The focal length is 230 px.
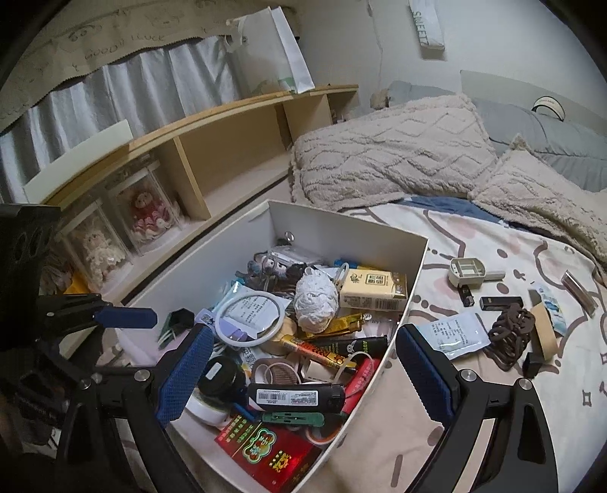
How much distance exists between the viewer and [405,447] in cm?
16.5

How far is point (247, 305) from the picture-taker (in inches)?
10.77

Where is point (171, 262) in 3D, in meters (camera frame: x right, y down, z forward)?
(-0.342, 0.003, 0.530)

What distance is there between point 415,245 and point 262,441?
268mm

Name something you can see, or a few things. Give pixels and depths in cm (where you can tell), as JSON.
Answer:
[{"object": "black bar", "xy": [501, 302], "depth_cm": 25.5}, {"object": "sachet", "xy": [457, 334], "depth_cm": 24.1}, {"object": "tape roll", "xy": [544, 332]}, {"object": "white case", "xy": [469, 271], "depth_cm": 29.7}, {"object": "silver tube", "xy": [581, 294]}, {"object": "white box", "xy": [342, 228], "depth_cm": 32.5}]

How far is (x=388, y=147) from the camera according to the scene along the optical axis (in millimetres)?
546

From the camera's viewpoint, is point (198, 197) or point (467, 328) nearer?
point (467, 328)

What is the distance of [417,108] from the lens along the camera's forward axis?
0.56 m

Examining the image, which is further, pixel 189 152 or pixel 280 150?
pixel 280 150

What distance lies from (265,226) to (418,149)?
46.6 centimetres

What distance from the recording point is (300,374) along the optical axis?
0.679 feet

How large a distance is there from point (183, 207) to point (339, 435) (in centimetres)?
68.4

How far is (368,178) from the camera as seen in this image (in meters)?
0.51

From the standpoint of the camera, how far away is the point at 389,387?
22.9 cm

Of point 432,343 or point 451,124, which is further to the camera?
point 451,124

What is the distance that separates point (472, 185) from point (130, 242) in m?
0.94

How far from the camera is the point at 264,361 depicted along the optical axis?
0.21 meters

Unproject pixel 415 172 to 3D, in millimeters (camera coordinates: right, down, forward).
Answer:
(282, -228, 523)
